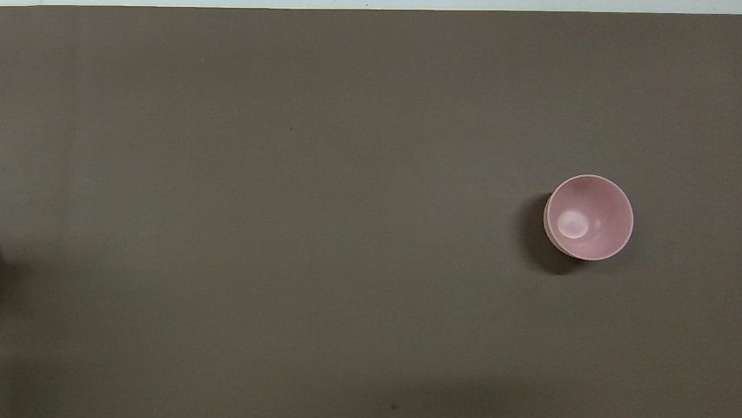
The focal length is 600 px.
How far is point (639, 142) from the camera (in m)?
0.90
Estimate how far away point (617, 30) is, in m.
0.93
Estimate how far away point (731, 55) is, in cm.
92.7
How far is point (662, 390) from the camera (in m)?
0.85
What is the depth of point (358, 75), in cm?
92.3
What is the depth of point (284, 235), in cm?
88.3
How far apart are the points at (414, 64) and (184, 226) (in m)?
0.43
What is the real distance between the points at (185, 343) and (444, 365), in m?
0.38
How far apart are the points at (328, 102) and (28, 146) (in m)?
0.46
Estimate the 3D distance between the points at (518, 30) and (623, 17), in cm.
16.8
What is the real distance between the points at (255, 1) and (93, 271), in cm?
48.2
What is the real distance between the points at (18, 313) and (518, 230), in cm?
73.8
